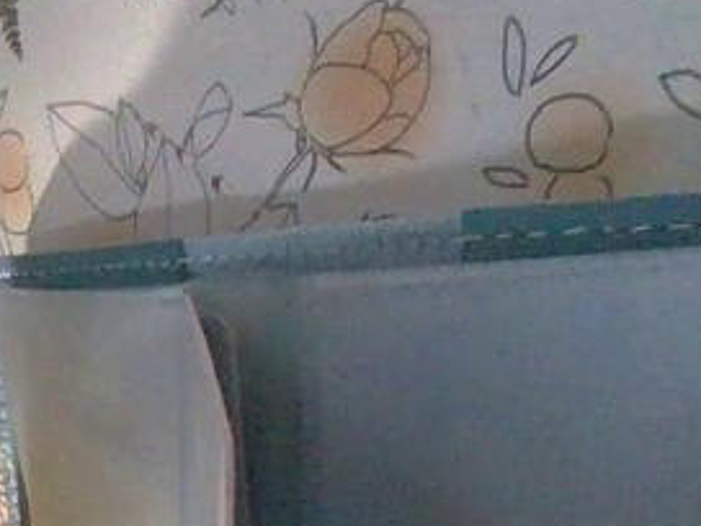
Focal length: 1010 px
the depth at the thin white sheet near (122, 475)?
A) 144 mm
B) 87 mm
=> A)
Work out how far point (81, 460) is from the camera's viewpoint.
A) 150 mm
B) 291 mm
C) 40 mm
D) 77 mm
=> A)
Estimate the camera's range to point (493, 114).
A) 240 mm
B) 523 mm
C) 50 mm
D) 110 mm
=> D)
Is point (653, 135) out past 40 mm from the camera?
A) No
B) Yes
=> B)
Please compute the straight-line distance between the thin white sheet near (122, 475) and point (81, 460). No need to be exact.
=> 10 mm
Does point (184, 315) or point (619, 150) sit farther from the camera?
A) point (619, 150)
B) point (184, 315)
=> B)
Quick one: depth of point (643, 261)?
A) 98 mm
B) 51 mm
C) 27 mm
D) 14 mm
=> A)
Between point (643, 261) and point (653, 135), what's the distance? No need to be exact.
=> 12 mm
